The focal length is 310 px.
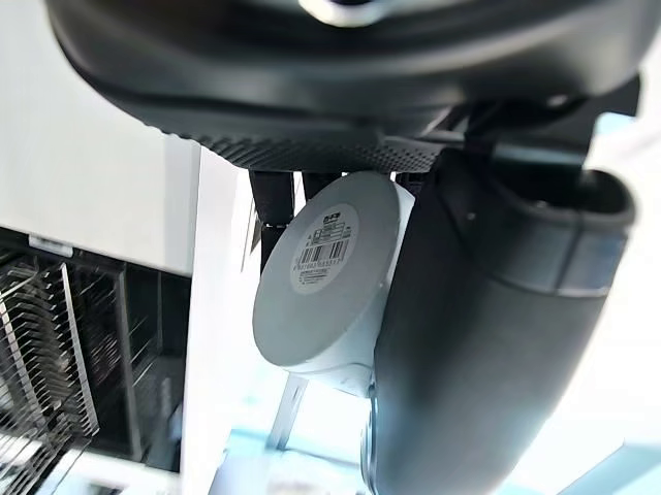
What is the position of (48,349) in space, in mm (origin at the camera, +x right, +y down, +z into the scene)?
(-528, 155, 539)

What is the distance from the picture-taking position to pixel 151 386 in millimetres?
556

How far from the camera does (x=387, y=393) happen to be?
6.8cm

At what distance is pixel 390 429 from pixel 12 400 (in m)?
0.894

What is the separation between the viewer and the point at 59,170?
372 mm

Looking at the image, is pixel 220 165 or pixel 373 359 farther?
pixel 220 165

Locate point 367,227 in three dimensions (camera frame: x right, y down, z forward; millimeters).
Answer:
(6, -10, 85)

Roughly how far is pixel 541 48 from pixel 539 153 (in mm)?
14

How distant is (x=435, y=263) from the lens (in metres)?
0.054

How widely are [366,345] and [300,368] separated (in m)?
0.020

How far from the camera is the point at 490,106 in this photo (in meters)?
0.050

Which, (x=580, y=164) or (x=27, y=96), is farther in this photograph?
(x=27, y=96)

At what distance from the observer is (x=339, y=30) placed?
0.039 meters

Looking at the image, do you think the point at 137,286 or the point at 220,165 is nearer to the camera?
the point at 220,165

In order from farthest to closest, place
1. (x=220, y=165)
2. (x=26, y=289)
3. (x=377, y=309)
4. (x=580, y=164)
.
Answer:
1. (x=26, y=289)
2. (x=220, y=165)
3. (x=377, y=309)
4. (x=580, y=164)

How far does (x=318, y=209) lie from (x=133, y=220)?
0.394 metres

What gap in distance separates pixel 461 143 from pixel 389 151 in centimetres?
2.7

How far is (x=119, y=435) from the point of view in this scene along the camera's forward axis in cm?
65.1

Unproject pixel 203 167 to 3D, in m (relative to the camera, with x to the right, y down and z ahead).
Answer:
(-0.150, -0.101, 0.328)

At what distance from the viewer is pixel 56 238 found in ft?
1.384

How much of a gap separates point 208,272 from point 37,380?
50.2 centimetres

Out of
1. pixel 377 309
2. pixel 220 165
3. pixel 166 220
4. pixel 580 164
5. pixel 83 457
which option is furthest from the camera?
pixel 83 457

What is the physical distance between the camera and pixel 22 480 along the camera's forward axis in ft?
1.840
